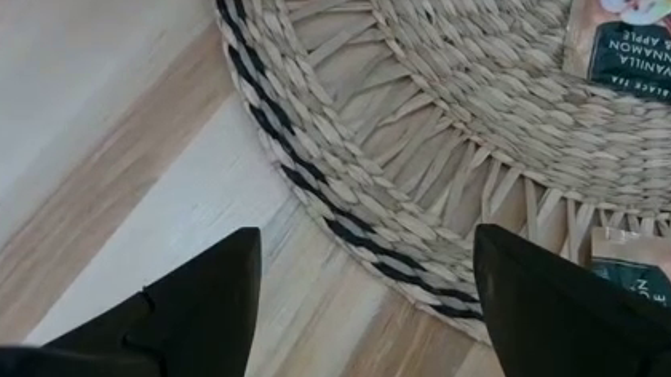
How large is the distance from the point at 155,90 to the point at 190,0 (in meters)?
0.042

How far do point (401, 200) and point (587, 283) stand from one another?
4.69 inches

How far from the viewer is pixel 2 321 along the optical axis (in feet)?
0.585

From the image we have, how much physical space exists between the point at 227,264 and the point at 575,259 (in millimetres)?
156

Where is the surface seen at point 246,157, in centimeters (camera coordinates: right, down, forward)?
(-3.4, -1.2, 19.8)

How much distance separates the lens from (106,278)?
7.26 inches

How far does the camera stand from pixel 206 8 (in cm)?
21.0

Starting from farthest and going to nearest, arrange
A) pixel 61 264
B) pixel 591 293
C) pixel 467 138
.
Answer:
1. pixel 467 138
2. pixel 61 264
3. pixel 591 293

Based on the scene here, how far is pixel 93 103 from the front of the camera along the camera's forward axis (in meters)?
0.198

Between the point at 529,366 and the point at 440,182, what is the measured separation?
11.8 cm

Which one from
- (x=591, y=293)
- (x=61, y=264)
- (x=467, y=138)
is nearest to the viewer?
(x=591, y=293)

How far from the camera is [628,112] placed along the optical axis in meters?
0.213

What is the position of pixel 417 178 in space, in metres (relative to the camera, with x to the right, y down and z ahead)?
(0.031, -0.004, 0.200)

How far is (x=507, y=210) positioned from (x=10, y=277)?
18.3 cm

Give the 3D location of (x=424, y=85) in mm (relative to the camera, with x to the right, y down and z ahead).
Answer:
(36, -42, 208)

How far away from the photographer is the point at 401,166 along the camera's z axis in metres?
0.200

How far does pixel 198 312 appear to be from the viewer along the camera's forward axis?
0.233 feet

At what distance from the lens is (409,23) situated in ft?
0.700

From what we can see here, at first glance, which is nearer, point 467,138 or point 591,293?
point 591,293

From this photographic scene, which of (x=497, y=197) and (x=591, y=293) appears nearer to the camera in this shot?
(x=591, y=293)

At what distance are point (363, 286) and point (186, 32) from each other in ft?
0.404

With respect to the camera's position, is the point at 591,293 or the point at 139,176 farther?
the point at 139,176

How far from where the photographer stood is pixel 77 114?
196 millimetres
